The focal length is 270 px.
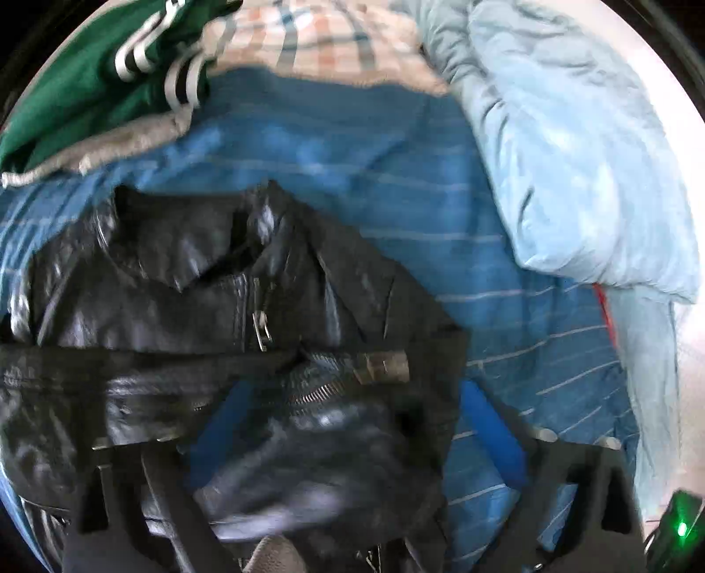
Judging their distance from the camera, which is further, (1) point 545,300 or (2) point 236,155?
(1) point 545,300

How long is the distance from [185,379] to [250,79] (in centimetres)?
36.5

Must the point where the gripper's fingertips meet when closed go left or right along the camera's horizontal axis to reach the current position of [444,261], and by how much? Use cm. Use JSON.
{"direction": "right", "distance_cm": 8.0}

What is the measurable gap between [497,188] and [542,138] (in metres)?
0.098

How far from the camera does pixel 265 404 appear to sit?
15.6 centimetres

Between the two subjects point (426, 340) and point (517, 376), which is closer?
point (426, 340)

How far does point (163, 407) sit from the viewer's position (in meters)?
0.133

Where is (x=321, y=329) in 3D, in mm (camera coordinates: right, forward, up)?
(-22, 175, -21)

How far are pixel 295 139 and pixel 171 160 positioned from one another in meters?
0.127

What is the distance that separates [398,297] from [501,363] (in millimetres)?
127

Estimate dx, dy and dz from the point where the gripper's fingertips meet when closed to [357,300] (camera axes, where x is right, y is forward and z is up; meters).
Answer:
(0.001, 0.052, 0.033)

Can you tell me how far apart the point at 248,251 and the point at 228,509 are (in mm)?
176

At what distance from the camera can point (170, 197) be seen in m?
0.186

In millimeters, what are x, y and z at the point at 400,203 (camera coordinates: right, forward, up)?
(41, 235, 86)

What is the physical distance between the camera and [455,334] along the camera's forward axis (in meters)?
0.194

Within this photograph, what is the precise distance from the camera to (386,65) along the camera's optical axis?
312mm

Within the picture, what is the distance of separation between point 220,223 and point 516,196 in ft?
0.926

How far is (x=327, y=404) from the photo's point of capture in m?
0.155

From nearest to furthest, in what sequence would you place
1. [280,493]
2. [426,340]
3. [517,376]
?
[280,493] < [426,340] < [517,376]

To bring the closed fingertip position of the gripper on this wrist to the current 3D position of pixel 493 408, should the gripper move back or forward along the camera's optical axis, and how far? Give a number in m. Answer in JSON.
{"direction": "back", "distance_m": 0.049}

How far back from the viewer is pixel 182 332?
0.502 ft

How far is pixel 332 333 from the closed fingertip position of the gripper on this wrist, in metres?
0.048

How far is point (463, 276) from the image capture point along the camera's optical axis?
0.765 ft

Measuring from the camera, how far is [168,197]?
0.609 ft

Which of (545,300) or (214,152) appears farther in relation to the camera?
(545,300)

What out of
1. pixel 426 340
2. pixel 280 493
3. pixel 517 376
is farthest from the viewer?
pixel 517 376

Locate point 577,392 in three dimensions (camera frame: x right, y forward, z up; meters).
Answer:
(0.301, 0.257, -0.129)
